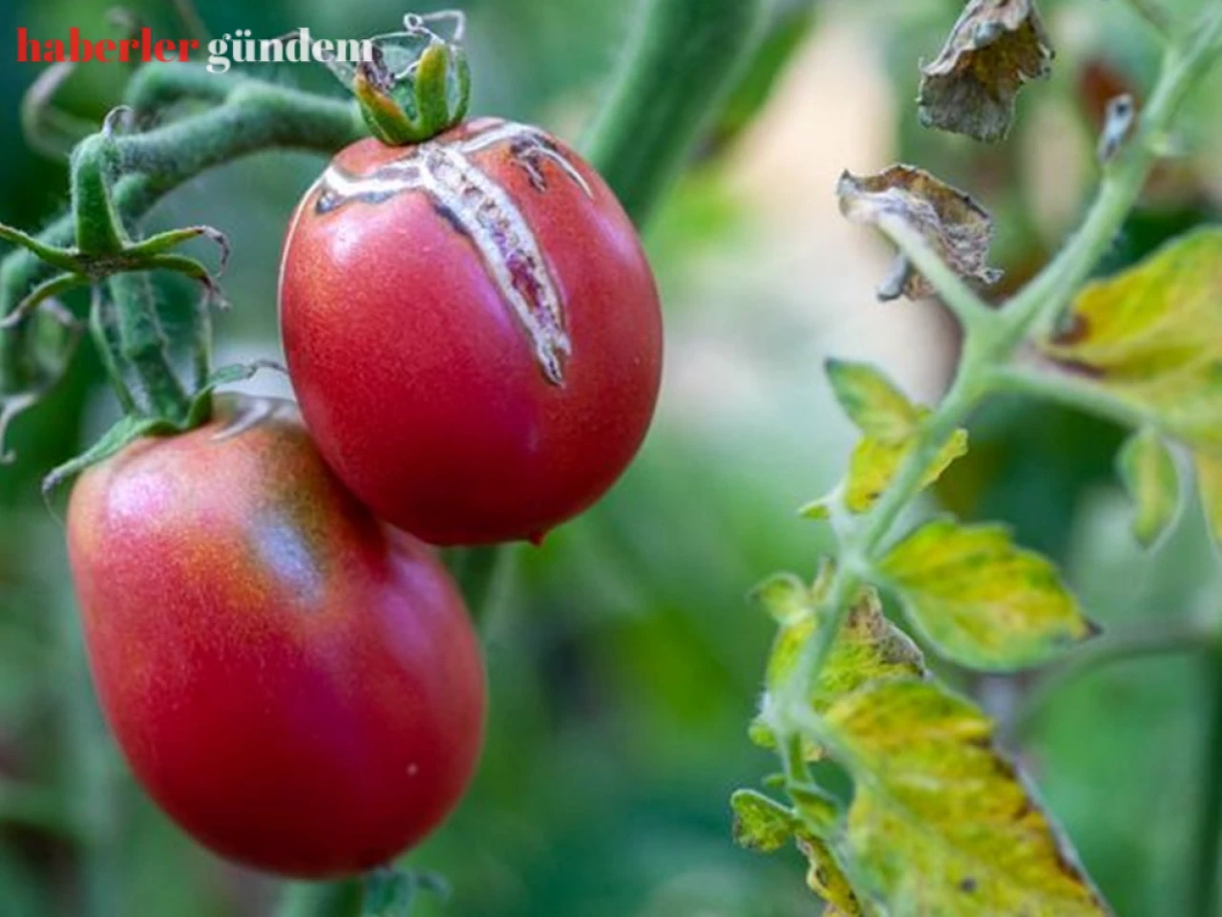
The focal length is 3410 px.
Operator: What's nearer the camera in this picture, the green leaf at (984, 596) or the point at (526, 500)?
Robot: the green leaf at (984, 596)
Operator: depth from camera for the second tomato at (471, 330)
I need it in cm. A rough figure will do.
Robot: 48 cm
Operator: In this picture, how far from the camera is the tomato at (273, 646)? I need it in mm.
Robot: 517 mm
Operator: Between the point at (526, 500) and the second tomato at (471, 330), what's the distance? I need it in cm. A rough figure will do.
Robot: 3 cm
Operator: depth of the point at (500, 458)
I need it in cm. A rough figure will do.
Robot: 49 cm
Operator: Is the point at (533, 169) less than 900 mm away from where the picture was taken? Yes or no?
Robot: yes
